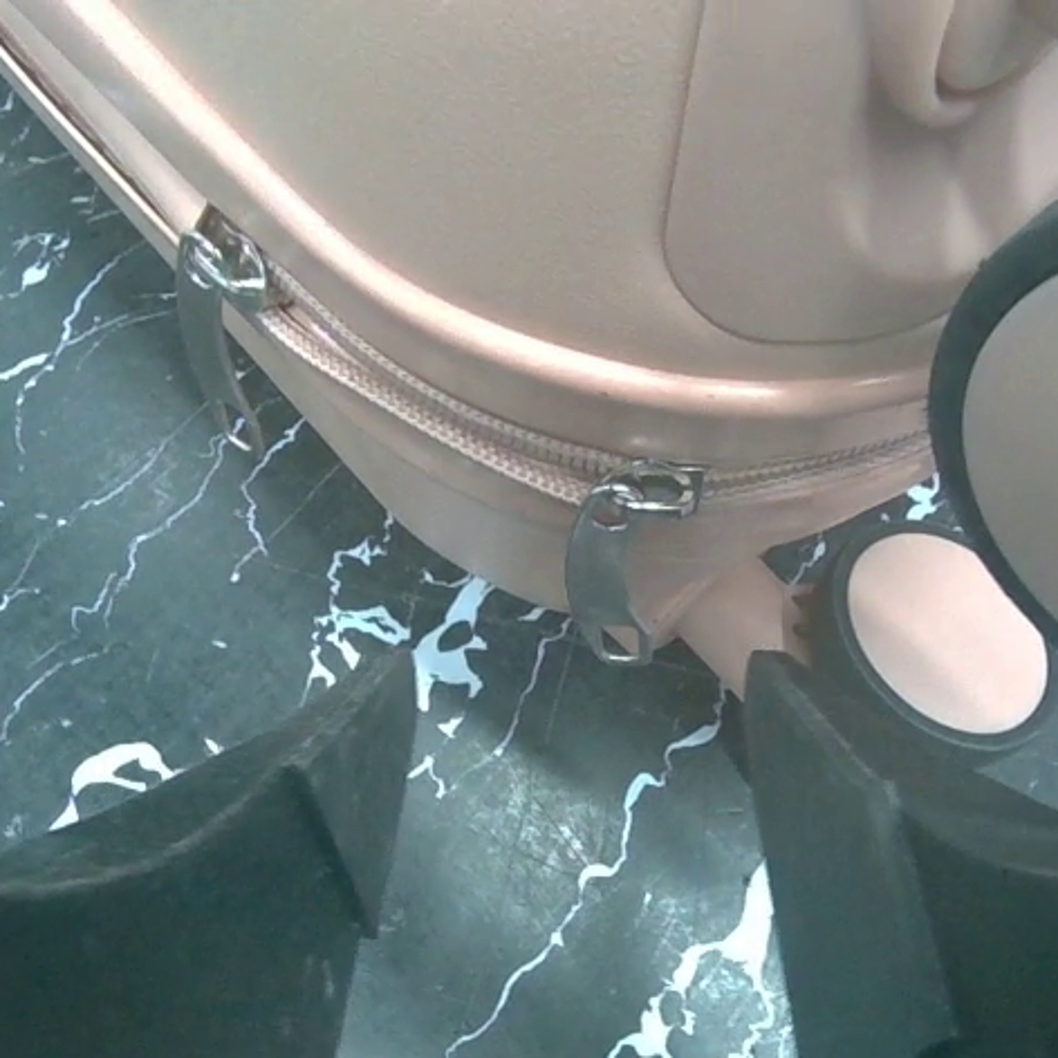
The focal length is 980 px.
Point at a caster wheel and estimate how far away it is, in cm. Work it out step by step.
Location: (926, 648)
Opposite edges: (838, 553), (1027, 741)
Apparent span = sqrt((1027 - 838)**2 + (741 - 553)**2) = 267 px
Physical span ~ 5.2 cm
Distance from the camera = focal length * physical span / apparent span = 980 * 5.2 / 267 = 19.1 cm
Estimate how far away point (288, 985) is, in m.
0.086
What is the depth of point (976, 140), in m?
0.092
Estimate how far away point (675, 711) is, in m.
0.242
